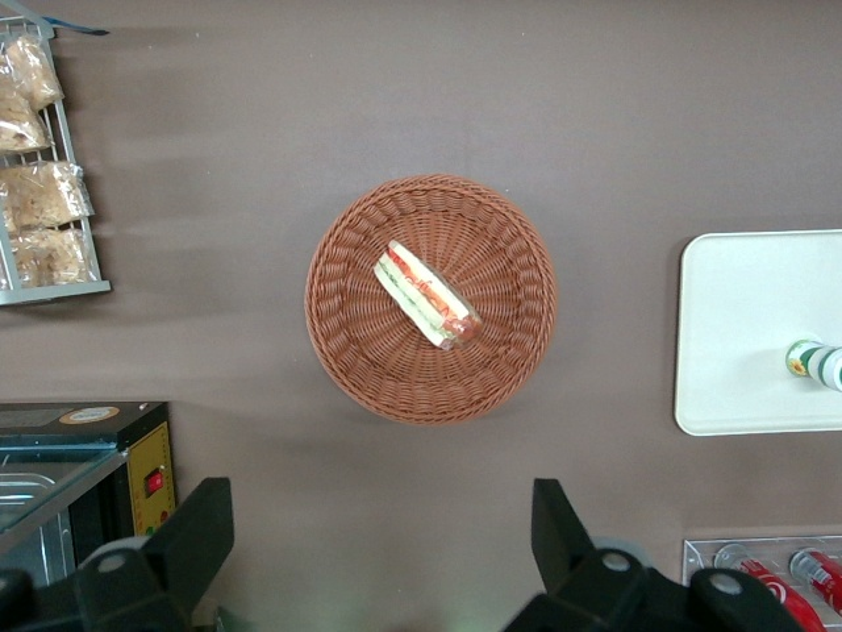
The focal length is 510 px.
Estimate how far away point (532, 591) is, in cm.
72.7
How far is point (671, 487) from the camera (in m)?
0.67
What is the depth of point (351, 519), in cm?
66.3
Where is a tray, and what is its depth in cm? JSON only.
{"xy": [743, 329], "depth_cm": 63.3}
